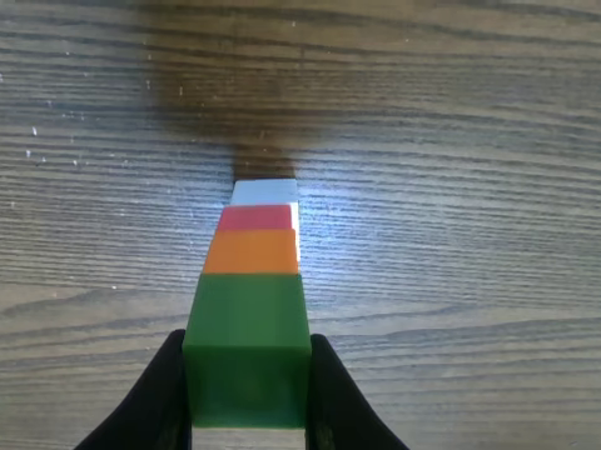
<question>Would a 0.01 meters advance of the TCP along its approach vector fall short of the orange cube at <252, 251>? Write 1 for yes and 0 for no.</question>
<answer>1</answer>
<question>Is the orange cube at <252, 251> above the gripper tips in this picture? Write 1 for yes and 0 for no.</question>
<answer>1</answer>
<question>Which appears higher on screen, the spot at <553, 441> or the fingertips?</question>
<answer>the fingertips</answer>
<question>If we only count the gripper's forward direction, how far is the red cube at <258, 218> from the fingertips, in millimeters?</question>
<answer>49</answer>
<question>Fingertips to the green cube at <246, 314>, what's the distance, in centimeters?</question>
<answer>1.3</answer>
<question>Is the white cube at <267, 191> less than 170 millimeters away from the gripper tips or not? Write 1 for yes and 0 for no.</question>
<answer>1</answer>
